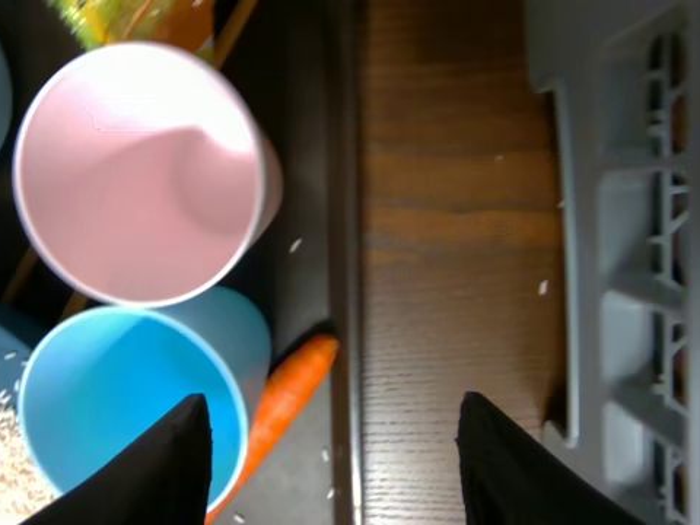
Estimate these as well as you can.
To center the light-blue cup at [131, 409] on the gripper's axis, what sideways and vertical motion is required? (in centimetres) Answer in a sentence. Move the gripper 8.4 centimetres to the left and 6.3 centimetres down.
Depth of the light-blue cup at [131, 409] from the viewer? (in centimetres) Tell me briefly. 19.1 centimetres or so.
